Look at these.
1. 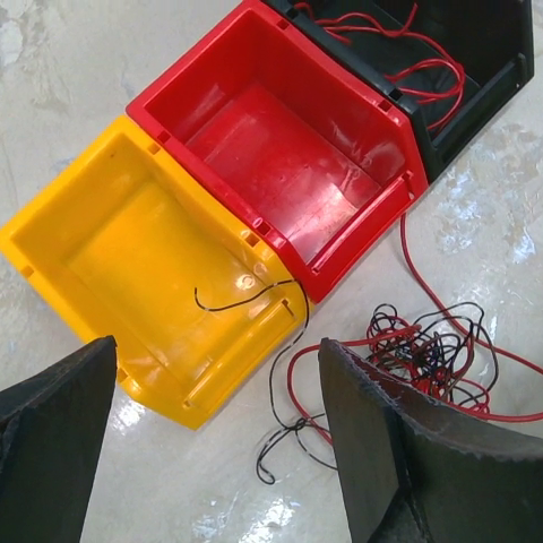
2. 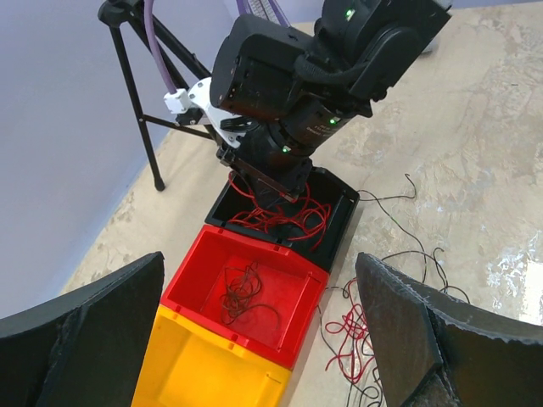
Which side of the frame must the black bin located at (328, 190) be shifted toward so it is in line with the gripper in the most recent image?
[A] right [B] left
B

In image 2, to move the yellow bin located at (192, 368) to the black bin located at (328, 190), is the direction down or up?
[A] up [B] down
A

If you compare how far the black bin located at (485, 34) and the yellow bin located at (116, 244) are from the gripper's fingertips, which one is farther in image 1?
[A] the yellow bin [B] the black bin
B

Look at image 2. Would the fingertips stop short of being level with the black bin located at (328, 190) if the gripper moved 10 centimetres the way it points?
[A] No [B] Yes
B

